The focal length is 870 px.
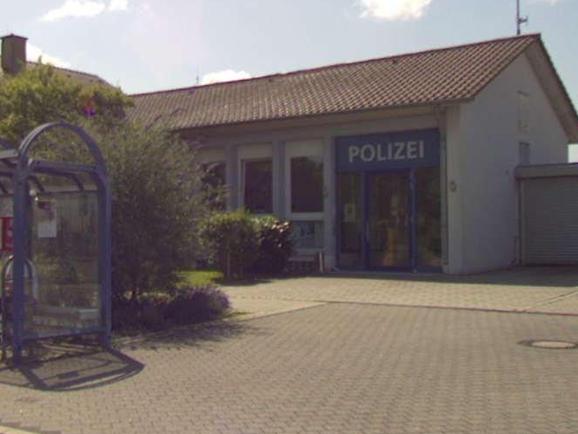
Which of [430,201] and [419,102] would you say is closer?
[419,102]

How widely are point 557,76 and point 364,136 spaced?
24.6 ft

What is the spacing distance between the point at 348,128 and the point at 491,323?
11.5 metres

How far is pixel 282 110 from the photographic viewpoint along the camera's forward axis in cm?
2374

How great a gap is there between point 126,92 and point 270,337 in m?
13.1

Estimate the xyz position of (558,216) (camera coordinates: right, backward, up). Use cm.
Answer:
(696, -2523, 3)

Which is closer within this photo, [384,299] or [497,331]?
[497,331]

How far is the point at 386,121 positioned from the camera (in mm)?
22863

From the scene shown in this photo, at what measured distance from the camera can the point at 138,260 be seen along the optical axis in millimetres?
13427

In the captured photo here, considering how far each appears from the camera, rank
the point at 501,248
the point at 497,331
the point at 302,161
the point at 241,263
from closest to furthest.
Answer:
the point at 497,331, the point at 241,263, the point at 501,248, the point at 302,161

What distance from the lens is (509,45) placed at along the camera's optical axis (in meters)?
25.0

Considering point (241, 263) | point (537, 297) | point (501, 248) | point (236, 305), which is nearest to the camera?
point (236, 305)

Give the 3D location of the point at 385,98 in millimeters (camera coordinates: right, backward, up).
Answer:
(2278, -22509, 2859)

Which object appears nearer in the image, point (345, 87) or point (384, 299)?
point (384, 299)

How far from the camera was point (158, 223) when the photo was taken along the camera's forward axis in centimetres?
1275

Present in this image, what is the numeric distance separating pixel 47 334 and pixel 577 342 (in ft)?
19.9

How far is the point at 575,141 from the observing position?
102 ft

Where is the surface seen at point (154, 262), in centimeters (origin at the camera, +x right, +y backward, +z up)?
(-197, -1269, -65)

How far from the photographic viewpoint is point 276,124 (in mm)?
24473

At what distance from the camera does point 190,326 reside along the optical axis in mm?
12215

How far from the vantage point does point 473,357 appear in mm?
9855

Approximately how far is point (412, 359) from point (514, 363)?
38.3 inches

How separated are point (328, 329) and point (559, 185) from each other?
15.0 m
